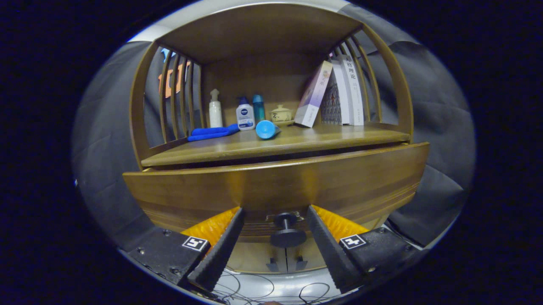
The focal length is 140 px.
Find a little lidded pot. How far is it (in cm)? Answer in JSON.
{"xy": [281, 114], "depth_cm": 41.0}
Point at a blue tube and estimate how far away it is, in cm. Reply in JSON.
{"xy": [267, 129], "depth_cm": 21.0}
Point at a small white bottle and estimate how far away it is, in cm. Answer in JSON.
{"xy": [245, 115], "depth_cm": 44.0}
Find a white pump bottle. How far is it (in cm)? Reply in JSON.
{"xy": [216, 111], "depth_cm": 42.8}
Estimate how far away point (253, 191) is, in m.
0.132
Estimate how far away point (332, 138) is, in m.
0.178
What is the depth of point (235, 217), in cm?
11.3
